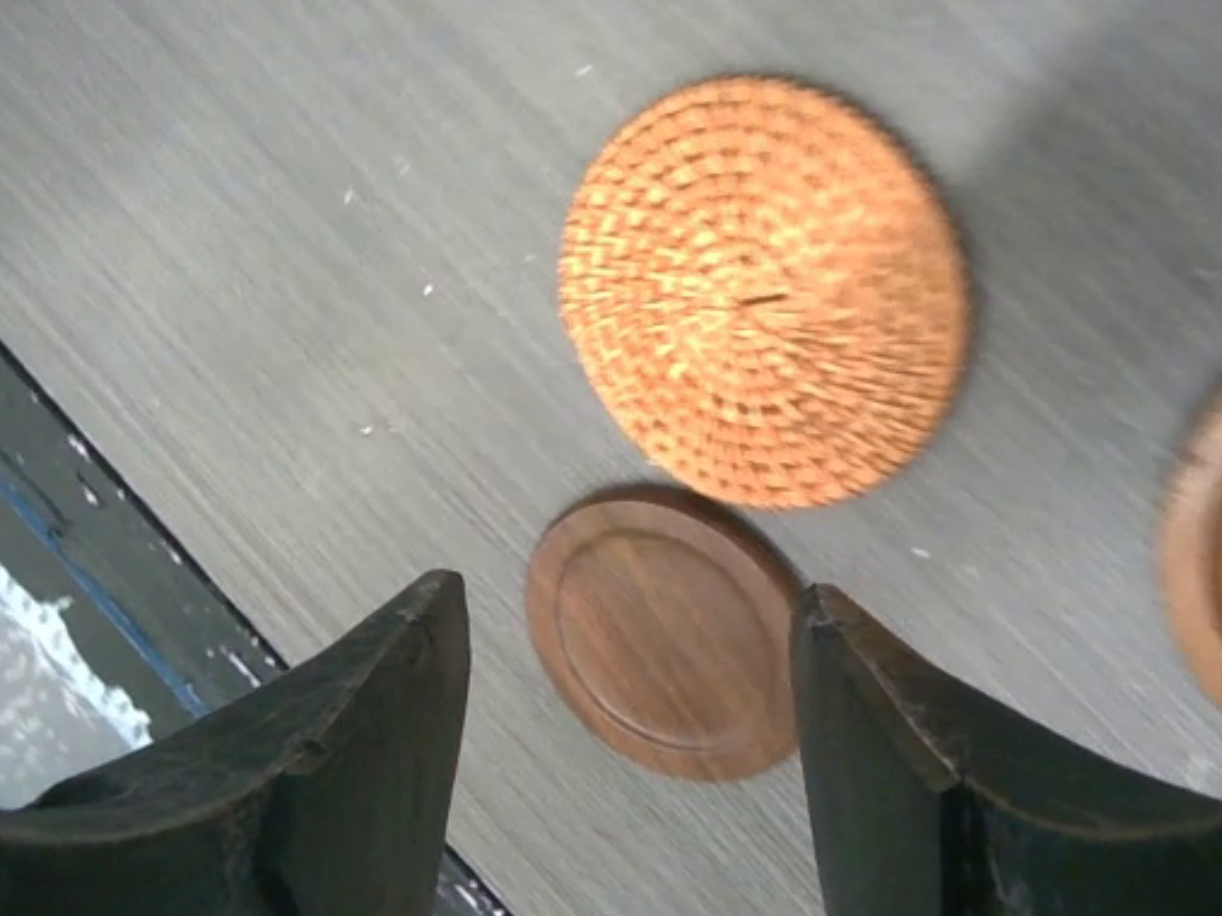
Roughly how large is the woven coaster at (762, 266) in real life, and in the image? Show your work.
Actual size ≈ 10.0 cm
Edge pixels: (645, 111), (888, 476)
Size in the image = √((888 − 645)² + (476 − 111)²) = 438 px
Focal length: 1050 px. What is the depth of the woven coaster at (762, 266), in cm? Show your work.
Distance = focal length × actual size / size in the image = 1050 × 10.0 / 438 = 24.0 cm
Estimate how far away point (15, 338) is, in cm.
39.8
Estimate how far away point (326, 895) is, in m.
0.084
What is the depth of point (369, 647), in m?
0.113
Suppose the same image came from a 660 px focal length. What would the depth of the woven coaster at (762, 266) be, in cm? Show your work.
Distance = focal length × actual size / size in the image = 660 × 10.0 / 438 = 15.1 cm
